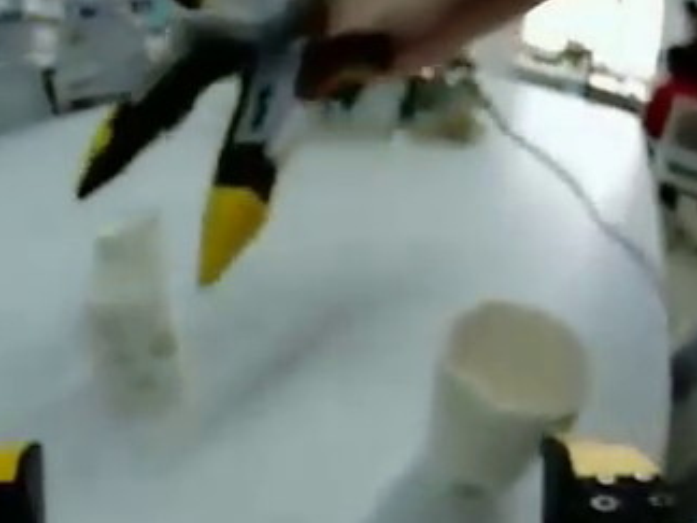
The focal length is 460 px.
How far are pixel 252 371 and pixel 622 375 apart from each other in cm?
30.4

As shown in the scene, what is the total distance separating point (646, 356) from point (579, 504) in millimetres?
358

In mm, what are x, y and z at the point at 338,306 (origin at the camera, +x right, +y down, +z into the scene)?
(-8, 38, 386)

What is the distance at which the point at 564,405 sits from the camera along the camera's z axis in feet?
0.580

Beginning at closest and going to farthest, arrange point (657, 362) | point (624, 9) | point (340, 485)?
1. point (340, 485)
2. point (657, 362)
3. point (624, 9)

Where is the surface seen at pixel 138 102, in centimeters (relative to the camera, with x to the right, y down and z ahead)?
(-12.6, -9.8, 24.6)

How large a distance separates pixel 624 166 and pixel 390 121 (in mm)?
543

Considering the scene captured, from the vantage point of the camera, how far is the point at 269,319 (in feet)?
1.194

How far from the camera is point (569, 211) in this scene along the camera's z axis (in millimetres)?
616

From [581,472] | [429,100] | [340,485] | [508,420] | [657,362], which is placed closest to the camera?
[581,472]

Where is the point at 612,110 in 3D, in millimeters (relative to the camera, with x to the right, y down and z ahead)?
(1115, -603, 1601)

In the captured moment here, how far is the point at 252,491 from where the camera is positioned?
0.230 metres

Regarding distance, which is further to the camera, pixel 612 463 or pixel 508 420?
pixel 508 420

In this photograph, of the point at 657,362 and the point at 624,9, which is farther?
the point at 624,9

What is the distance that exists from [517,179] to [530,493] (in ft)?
1.849

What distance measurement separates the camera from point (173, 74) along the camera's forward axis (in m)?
0.243

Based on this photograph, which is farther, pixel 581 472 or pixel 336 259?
pixel 336 259

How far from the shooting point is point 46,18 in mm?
3480

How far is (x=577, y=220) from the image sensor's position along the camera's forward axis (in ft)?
1.943

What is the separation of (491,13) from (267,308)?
28.0 cm

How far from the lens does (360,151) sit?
2.452ft

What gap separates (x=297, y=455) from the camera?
257 mm

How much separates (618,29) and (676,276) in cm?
311.4
